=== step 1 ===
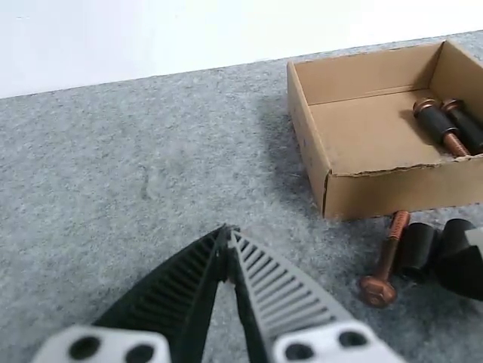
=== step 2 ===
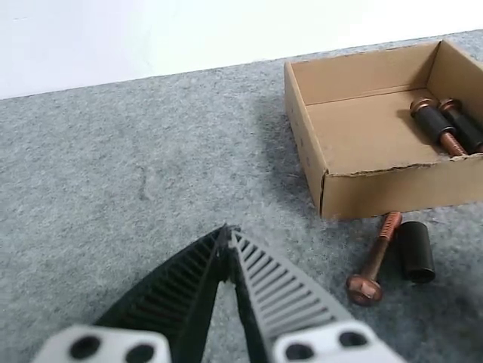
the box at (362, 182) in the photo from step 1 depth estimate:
0.213 metres
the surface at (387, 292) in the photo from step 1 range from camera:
0.190 metres
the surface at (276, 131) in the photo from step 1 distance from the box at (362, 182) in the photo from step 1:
0.131 metres
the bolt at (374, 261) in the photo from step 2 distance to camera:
0.208 metres
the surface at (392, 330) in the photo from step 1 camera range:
0.186 metres
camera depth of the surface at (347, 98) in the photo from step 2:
0.345 metres
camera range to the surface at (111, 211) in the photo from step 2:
0.279 metres
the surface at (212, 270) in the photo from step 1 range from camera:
0.111 metres
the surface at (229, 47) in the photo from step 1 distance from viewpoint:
0.428 metres
